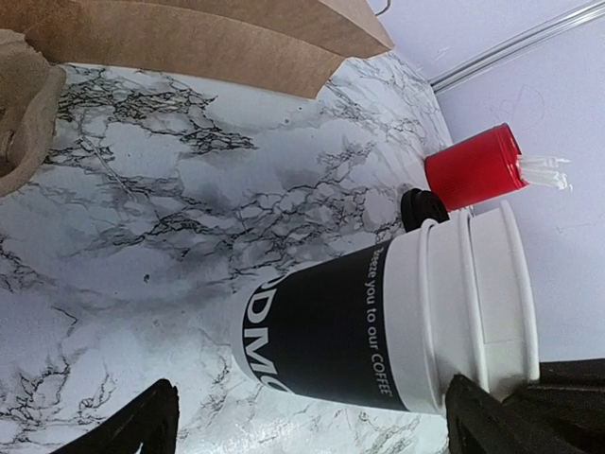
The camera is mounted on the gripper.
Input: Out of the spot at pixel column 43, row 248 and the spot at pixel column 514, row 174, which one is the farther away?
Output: The spot at pixel column 514, row 174, by depth.
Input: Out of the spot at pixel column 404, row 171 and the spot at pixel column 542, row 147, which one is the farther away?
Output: The spot at pixel column 542, row 147, by depth.
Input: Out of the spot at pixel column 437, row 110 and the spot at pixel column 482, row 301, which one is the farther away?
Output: The spot at pixel column 437, row 110, by depth.
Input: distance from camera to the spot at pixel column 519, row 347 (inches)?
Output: Approximately 3.0 inches.
